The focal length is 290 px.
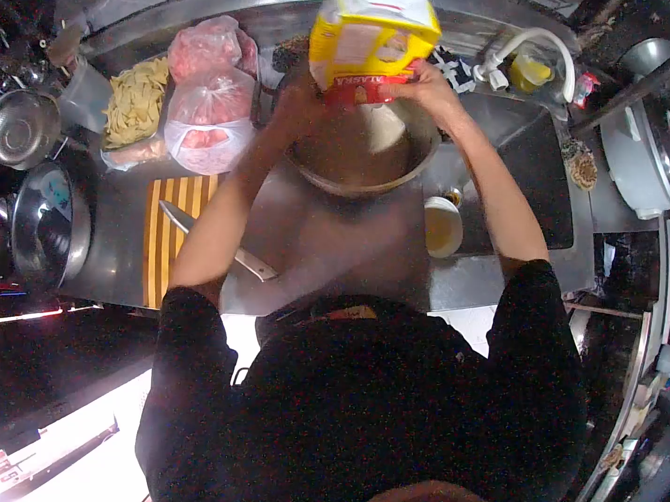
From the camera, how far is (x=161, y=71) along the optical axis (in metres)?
0.471

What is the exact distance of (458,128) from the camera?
318 mm

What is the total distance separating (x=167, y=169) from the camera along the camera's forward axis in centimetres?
56.9

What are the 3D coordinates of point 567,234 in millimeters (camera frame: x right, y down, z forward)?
(629, -36, 587)

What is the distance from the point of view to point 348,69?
315 millimetres

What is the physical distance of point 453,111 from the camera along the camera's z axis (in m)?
0.315

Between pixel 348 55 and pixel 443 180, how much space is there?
749 millimetres

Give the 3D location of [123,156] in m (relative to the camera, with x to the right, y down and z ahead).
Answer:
(-0.525, -0.235, 0.548)

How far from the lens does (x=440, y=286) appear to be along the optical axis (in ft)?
1.864

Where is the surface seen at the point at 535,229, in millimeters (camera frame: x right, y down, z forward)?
(259, -24, 302)

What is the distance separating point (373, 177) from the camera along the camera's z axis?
1.846 feet

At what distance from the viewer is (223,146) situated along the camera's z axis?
1.471 feet

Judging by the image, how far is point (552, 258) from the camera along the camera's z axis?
0.588 metres

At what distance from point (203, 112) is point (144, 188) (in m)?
0.329
